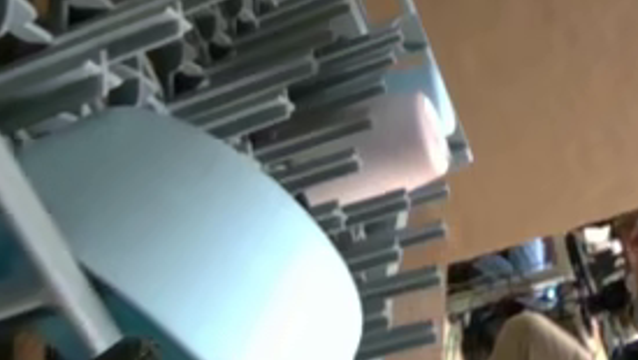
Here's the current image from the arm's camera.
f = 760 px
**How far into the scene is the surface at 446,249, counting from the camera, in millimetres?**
about 920 millimetres

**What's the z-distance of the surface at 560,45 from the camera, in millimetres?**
about 777 millimetres

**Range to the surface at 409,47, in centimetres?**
about 61.2 centimetres

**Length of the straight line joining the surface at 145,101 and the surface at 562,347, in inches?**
about 77.4 inches

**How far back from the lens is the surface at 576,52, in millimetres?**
about 777 millimetres

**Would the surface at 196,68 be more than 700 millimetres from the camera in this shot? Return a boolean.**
false

